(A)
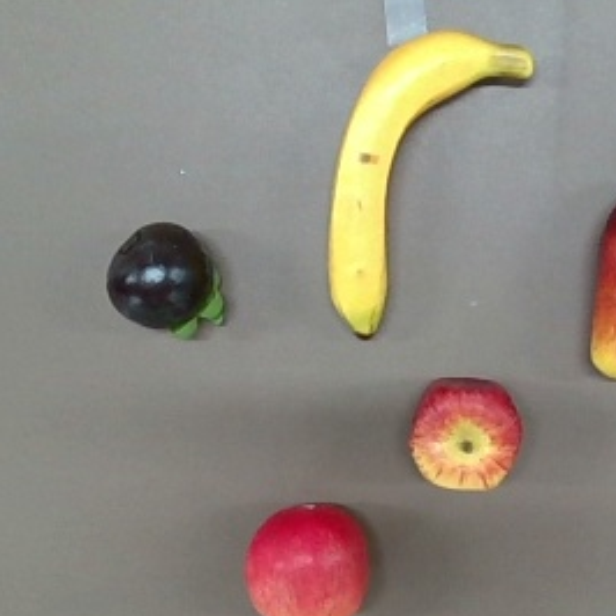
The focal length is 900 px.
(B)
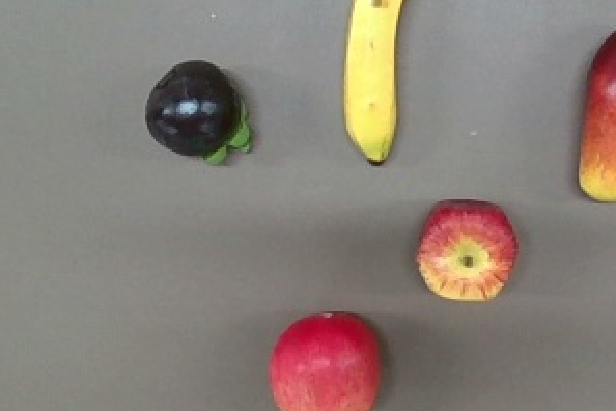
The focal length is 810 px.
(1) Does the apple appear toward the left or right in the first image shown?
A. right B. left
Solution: A.
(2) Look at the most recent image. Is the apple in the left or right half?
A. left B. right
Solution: B.
